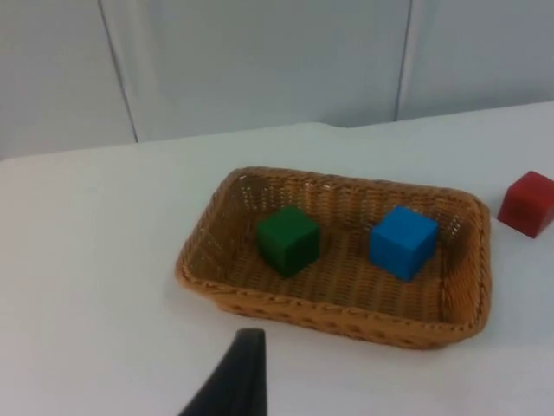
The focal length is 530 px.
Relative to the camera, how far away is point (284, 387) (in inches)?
19.09

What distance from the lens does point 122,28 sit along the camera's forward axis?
2.193ft

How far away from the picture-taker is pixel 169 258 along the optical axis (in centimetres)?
61.0

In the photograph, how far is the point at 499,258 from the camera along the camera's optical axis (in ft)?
1.940

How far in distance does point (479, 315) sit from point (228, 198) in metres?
0.289

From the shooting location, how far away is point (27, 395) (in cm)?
48.9

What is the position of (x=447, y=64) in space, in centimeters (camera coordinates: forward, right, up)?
(78.6, 24.5, 22.5)

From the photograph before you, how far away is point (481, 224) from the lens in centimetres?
53.8

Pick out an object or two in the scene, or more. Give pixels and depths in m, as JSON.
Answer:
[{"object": "red cube", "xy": [529, 202], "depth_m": 0.589}, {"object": "blue cube", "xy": [402, 241], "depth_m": 0.528}, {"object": "green cube", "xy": [287, 241], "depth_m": 0.536}]

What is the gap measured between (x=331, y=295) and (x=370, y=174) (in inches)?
8.75

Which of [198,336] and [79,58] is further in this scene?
[79,58]

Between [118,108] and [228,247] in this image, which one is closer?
[228,247]

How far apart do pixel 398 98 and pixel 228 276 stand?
417 mm

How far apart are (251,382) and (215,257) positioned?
19.15 inches

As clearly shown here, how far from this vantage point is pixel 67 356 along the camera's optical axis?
0.518 meters

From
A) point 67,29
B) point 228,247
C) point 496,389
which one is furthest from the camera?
point 67,29

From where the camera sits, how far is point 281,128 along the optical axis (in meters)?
0.800

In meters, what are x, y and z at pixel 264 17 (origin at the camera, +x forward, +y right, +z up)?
(0.689, -0.021, 0.258)
